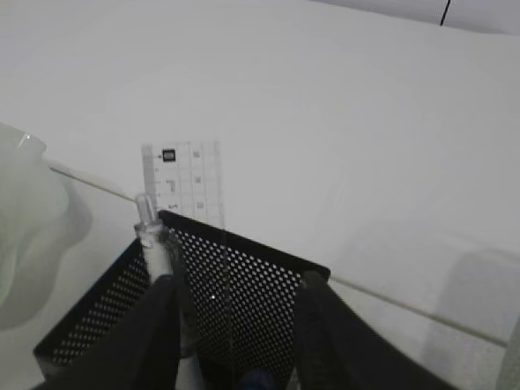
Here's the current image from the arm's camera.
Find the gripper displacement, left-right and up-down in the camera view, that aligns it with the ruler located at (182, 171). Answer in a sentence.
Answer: The end effector points straight at the ruler located at (182, 171) after shifting 2 cm to the left and 1 cm up.
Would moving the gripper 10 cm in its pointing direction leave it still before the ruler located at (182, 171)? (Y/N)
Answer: N
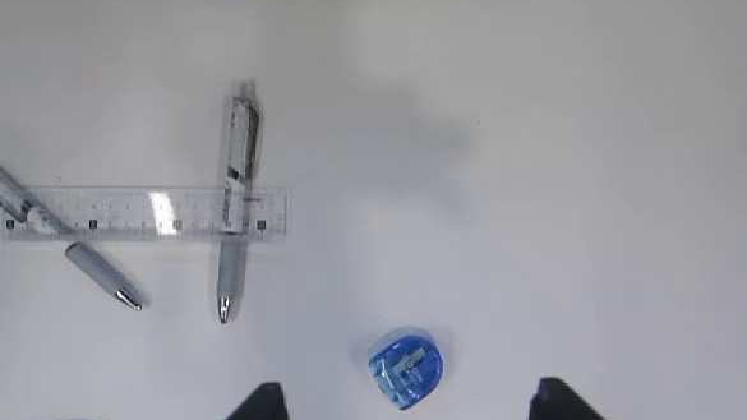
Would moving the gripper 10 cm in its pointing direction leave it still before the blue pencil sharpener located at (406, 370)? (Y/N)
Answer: Y
